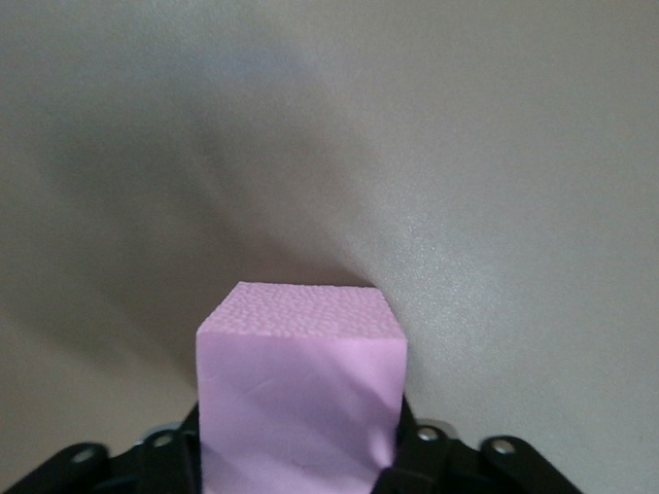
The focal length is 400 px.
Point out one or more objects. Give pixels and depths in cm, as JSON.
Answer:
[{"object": "pink cube", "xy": [301, 390], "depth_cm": 11.5}]

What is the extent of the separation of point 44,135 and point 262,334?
0.411 feet

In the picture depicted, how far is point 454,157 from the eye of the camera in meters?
0.164

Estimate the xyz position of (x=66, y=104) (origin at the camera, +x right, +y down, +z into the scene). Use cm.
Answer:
(-10.4, -5.7, 15.5)

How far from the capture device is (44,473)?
96 mm

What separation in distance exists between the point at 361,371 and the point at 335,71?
11.4cm

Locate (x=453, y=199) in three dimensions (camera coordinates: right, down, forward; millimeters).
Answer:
(51, -21, 167)

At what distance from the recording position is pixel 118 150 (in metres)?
0.159

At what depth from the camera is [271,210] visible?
0.164 m

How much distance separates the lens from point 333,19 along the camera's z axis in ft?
0.507

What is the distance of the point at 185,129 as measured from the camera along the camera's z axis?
6.23 inches

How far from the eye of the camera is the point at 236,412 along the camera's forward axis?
0.377ft

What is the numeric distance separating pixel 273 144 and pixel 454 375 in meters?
0.128

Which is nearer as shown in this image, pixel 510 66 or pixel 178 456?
pixel 178 456

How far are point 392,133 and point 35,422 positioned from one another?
19.8cm

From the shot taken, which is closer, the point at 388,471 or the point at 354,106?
the point at 388,471

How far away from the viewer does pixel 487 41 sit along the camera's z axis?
0.158 metres
